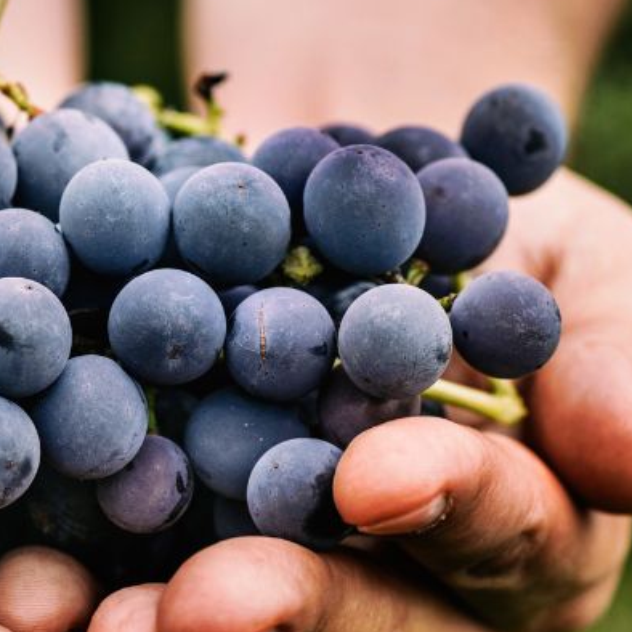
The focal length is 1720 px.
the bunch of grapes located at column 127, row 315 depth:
25 cm.
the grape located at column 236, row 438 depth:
26 cm.
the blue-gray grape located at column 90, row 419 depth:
25 cm.
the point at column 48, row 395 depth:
25 cm.
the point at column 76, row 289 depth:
26 cm.
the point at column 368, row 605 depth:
27 cm.
